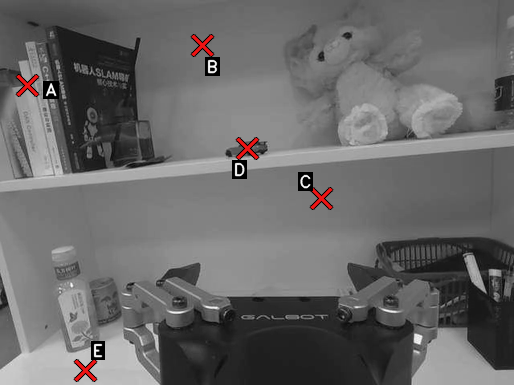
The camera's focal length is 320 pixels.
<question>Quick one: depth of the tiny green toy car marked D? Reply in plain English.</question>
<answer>The tiny green toy car marked D has a depth from the camera of 54.2 centimetres.</answer>
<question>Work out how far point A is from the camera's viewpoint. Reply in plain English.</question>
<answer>The camera sees point A at a depth of 56.9 centimetres.</answer>
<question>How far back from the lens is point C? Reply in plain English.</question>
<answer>Measured from the camera, point C is 71.7 centimetres away.</answer>
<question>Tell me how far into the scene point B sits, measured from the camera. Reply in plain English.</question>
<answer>The picture puts point B at a depth of 69.0 centimetres.</answer>
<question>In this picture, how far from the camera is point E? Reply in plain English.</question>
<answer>The distance from the camera to point E comes out to 55.4 centimetres.</answer>
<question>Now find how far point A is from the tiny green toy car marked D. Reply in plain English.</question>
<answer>The straight-line distance between the tiny green toy car marked D and point A is 41.9 centimetres.</answer>
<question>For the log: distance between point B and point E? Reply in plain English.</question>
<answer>From point B to point E it is 67.9 centimetres.</answer>
